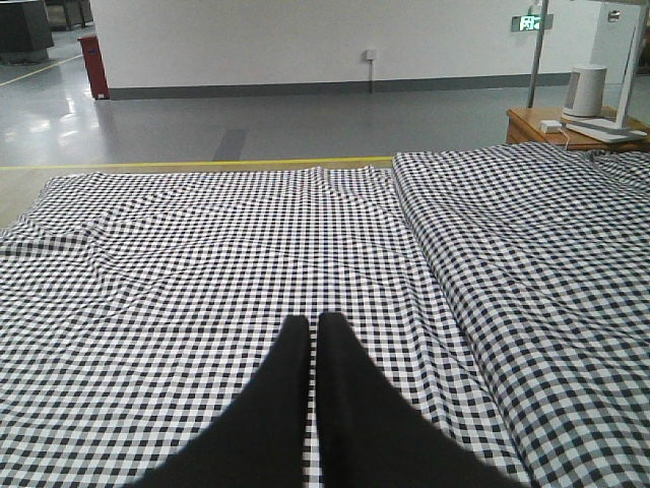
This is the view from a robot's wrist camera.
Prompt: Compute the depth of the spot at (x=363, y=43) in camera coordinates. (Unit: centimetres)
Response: About 448.8 centimetres

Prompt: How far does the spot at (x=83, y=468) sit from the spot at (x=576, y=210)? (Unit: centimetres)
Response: About 94.0 centimetres

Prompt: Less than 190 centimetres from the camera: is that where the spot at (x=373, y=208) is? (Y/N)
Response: Y

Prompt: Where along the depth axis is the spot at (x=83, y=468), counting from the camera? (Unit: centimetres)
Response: About 60.2 centimetres

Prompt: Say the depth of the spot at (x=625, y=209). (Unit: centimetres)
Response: About 98.4 centimetres

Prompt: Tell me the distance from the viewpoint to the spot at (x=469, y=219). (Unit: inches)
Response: About 40.5 inches

